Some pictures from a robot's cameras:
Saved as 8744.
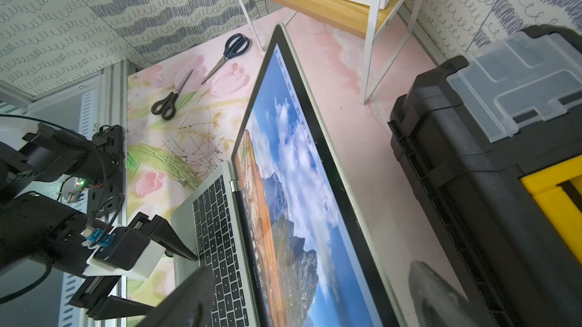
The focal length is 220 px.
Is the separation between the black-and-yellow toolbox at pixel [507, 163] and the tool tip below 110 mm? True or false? false
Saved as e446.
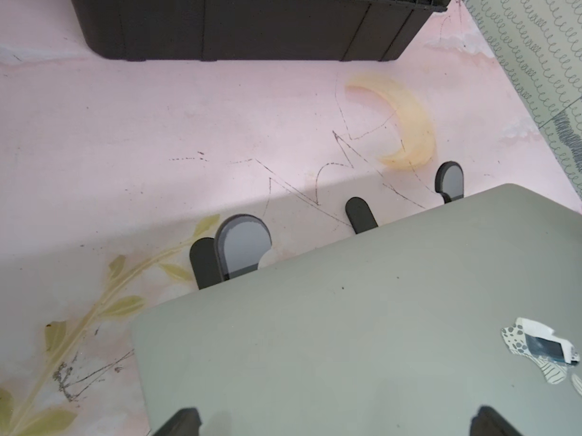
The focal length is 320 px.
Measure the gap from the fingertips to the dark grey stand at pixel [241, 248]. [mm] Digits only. 101
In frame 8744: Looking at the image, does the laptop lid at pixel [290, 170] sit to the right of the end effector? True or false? false
